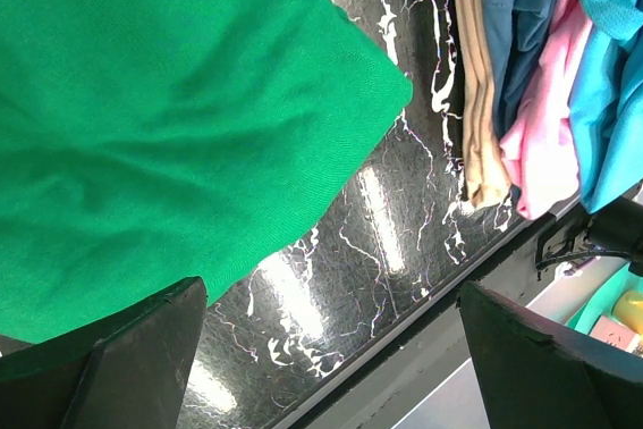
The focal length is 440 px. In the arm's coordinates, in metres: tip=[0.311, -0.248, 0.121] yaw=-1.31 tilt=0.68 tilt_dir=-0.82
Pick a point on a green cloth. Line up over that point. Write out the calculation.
Green cloth: pixel (180, 106)
Spot straight below the gripper: (253, 211)
Offset right in the picture ≈ -0.020 m
Offset up in the picture ≈ 0.047 m
Picture right, in the arm's axes = (cos(yaw), sin(yaw)) = (cos(-1.31), sin(-1.31)) = (0.258, -0.966)
Picture up, in the arm's axes = (-sin(yaw), cos(yaw)) = (0.966, 0.258)
Move = offset right × picture right + offset up × picture up = -0.020 × (0.258, -0.966) + 0.047 × (0.966, 0.258) = (0.040, 0.031) m
Target = tip + move = (0.311, -0.248) + (0.040, 0.031) = (0.351, -0.217) m
Length of the move = √(0.040² + 0.031²) = 0.051 m
Lined up to begin with (within 0.02 m)? 0.051 ≥ 0.02, so no
